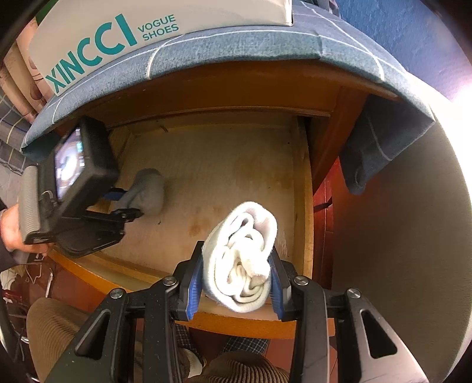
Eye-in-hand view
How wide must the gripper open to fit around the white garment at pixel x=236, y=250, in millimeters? 34 millimeters
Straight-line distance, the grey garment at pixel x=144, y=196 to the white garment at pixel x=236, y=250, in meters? ~0.190 meters
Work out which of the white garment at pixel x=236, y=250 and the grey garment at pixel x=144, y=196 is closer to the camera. The white garment is closest.
